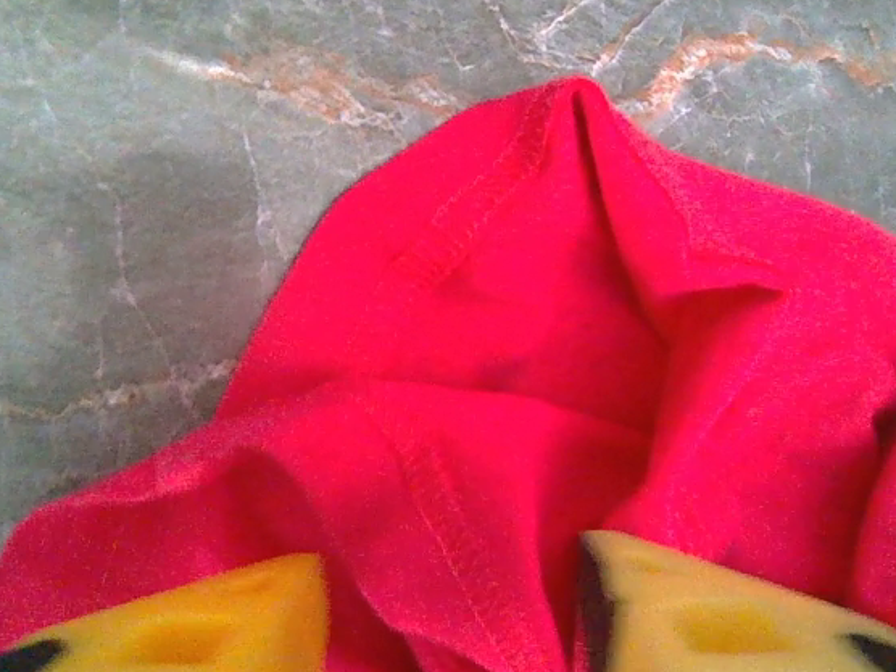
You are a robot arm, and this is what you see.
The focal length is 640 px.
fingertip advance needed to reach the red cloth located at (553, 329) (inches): 1.6
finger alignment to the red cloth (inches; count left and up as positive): -0.8, 0.8
